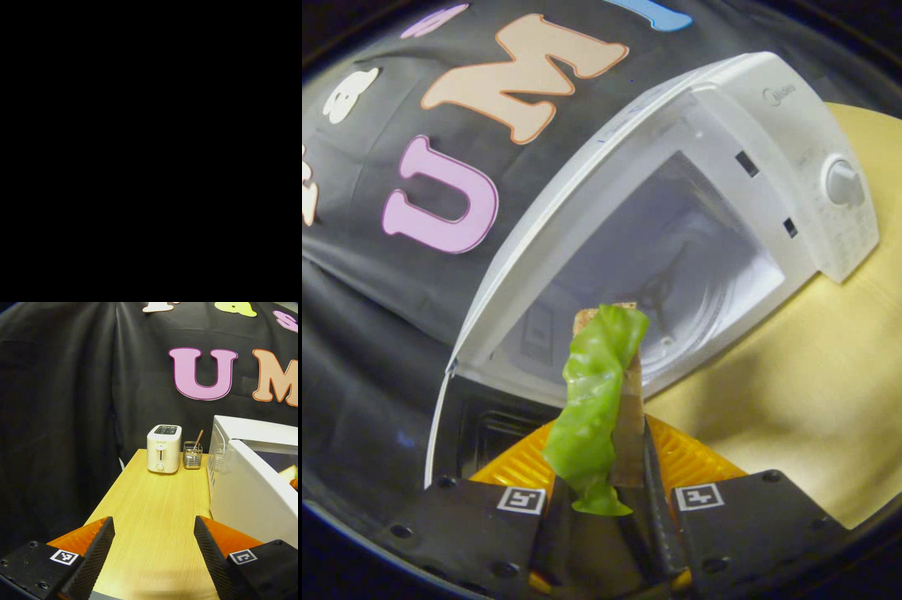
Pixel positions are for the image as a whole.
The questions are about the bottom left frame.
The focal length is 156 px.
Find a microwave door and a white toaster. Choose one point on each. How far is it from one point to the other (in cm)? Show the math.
Microwave door: pixel (268, 502), depth: about 16.5 cm
White toaster: pixel (164, 455), depth: about 55.3 cm
Difference across the image: about 14.1 cm
Depth difference = 55.3 - 16.5 = 38.8 cm
Straight-line distance = sqrt(difference across the image^2 + depth difference^2) = sqrt(14.1^2 + 38.8^2) = 41.3 cm
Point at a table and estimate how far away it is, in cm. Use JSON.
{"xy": [155, 506], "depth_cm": 42.3}
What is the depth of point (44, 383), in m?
0.362
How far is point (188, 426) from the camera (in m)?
0.736
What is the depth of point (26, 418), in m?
0.335
